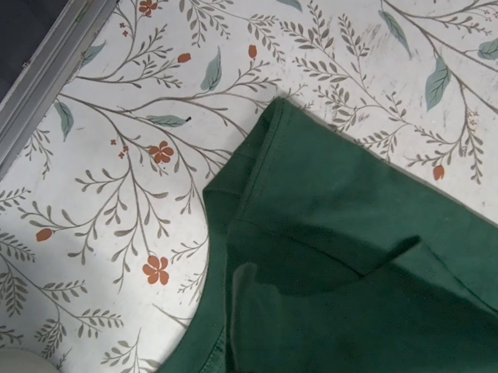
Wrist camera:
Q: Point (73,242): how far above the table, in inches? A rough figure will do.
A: 0 inches.
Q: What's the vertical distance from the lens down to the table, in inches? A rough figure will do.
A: 9 inches.
